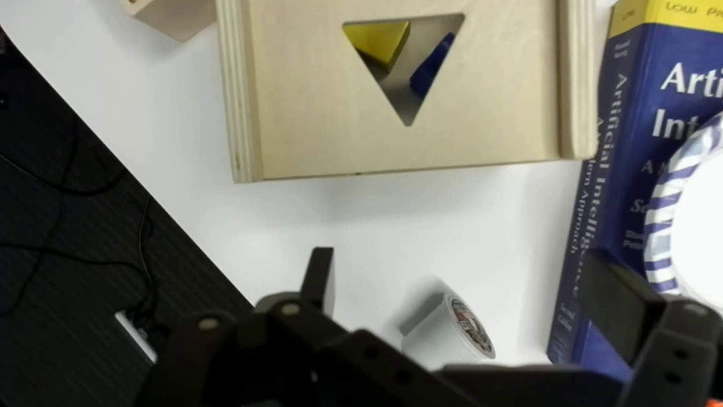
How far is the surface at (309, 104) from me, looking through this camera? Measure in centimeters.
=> approximately 19.0 centimeters
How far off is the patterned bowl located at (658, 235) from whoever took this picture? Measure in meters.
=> approximately 0.236 meters
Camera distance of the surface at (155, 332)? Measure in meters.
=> approximately 1.223 meters
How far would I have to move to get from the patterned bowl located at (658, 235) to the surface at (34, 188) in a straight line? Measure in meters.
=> approximately 1.389 meters
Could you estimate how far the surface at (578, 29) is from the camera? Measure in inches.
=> approximately 6.6 inches
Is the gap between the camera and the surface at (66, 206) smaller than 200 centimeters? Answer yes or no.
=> yes
